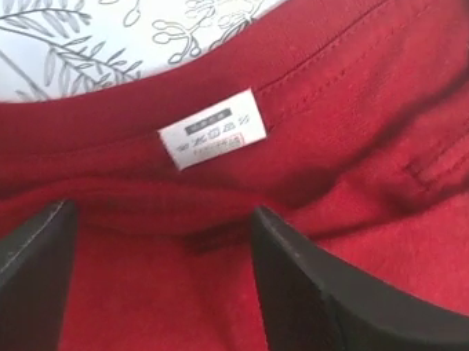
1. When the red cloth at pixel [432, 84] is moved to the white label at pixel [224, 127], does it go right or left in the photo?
Left.
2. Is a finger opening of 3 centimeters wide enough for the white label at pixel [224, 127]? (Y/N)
Y.
